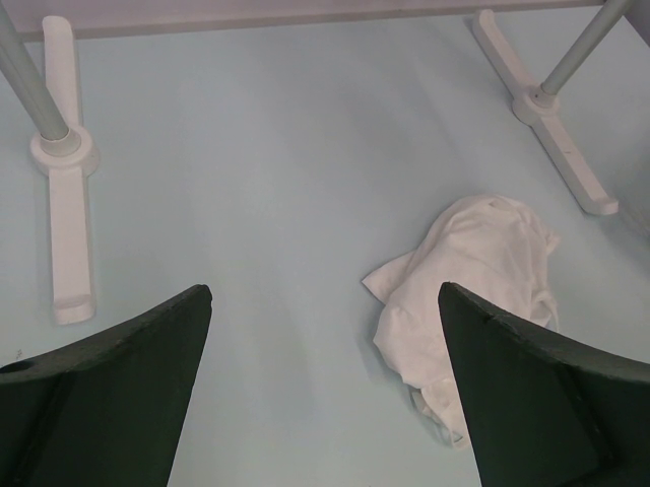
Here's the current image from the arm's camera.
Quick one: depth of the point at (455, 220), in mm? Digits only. 447
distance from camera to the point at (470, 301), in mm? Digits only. 120
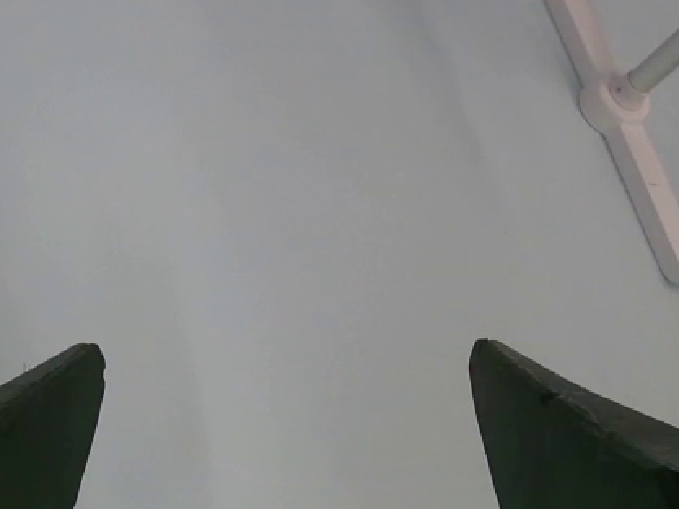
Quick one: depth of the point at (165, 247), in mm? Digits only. 405
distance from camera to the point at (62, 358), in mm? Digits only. 125
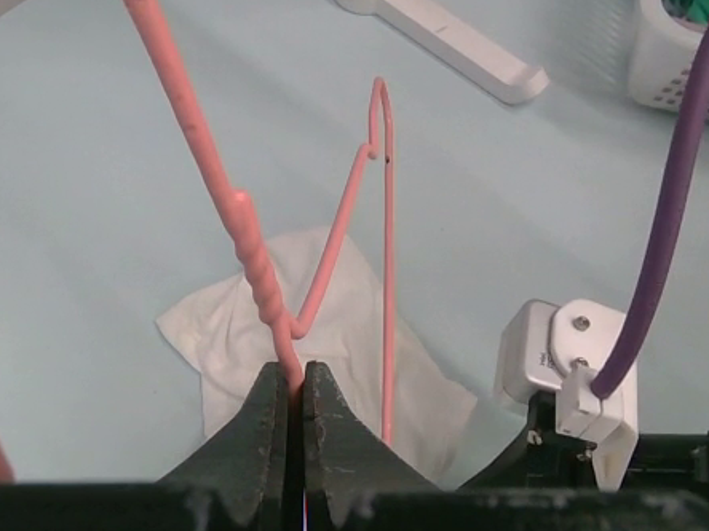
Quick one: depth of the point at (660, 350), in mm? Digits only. 452
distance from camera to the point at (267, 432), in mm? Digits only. 95
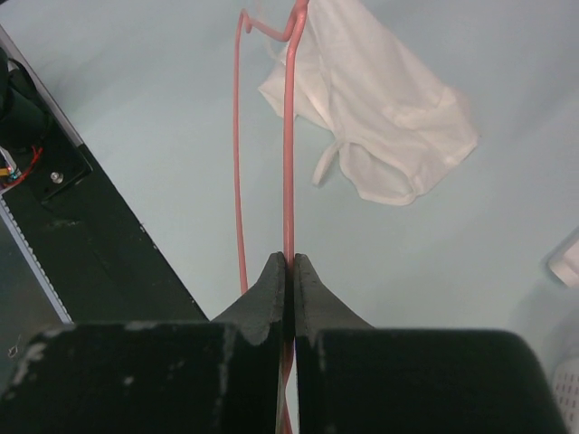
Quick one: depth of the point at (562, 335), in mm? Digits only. 355
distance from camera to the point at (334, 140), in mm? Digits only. 426
